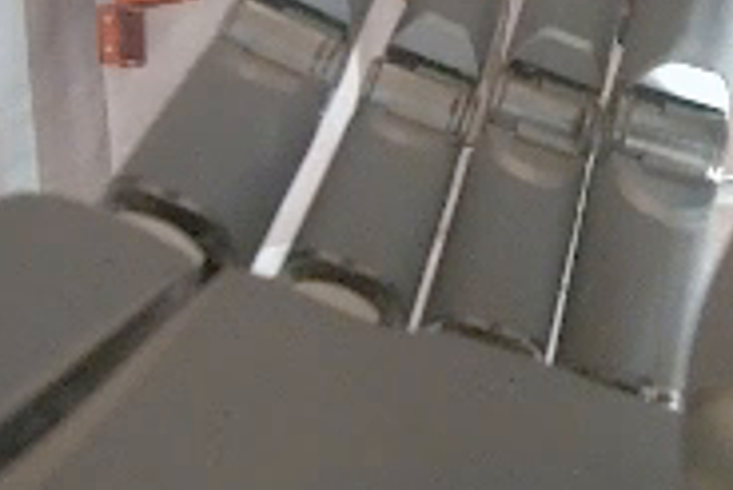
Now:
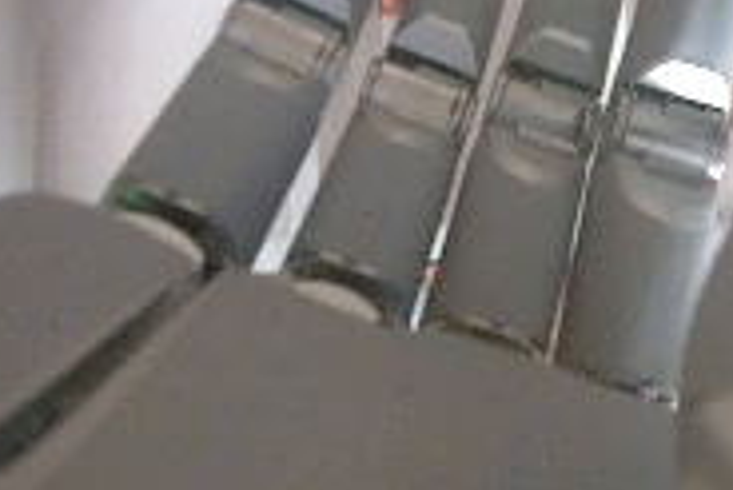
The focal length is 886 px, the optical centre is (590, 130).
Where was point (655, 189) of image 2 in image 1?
moved
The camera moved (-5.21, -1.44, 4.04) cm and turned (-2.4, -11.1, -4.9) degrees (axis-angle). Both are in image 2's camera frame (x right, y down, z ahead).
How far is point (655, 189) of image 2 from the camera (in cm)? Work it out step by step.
In image 1: it moved, so can't triangulate
Depth by eye ≈ 12.3 cm
